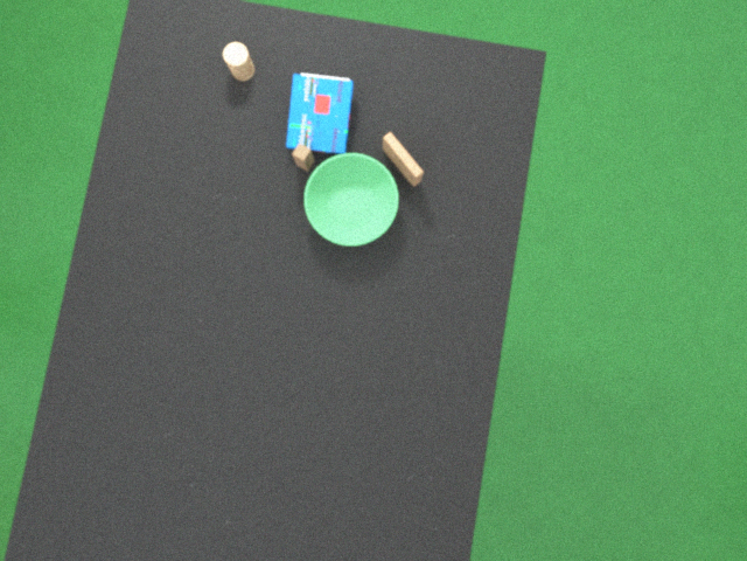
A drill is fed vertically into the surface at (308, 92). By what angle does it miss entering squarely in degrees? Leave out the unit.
12

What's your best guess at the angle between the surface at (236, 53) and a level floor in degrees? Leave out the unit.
0

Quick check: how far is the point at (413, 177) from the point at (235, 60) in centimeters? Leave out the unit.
31

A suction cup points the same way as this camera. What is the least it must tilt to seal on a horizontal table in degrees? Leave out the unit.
6

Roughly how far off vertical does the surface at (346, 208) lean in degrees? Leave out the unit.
90

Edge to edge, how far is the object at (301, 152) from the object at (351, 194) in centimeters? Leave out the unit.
2

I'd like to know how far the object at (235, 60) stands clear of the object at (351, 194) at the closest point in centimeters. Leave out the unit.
18

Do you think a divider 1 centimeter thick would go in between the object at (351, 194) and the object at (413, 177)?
yes

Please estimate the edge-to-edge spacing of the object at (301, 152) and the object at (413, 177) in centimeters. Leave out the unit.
10

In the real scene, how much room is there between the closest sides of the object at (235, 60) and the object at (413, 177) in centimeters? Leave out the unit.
23

